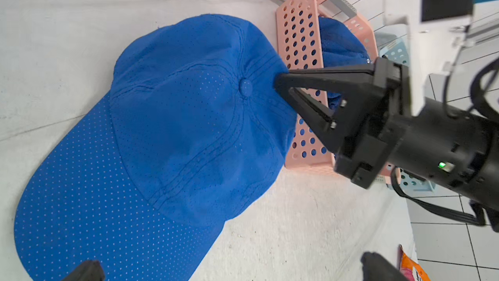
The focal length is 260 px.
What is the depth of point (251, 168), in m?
0.208
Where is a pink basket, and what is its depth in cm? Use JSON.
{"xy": [299, 44], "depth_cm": 40.3}
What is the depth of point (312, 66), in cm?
37.6
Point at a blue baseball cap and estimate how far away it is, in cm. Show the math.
Pixel: (114, 215)
Edge pixels: (88, 113), (230, 218)
Apparent size = √((230 - 88)² + (218 - 113)²) = 177 px
Real size ≈ 15.1 cm
Depth = focal length × real size / apparent size = 260 × 15.1 / 177 = 22.2 cm
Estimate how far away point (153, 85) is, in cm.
21.0
